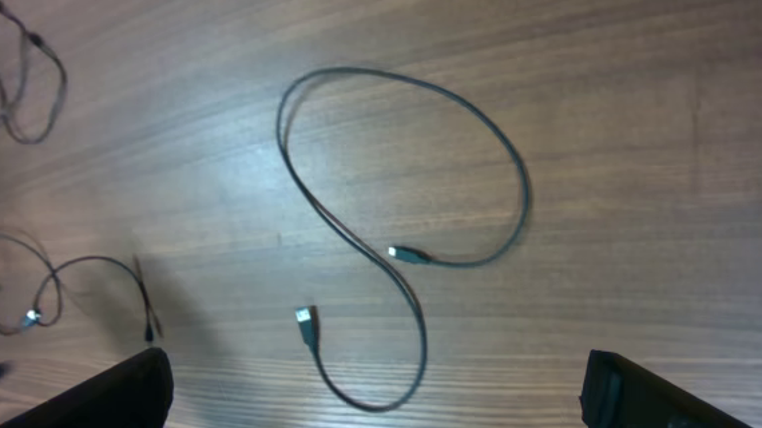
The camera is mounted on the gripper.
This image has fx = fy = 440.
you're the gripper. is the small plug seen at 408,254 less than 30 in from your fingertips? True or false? true
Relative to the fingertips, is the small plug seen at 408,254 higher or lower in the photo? higher
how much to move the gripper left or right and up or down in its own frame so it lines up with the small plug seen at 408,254 0.8 in right; 5.3 in down
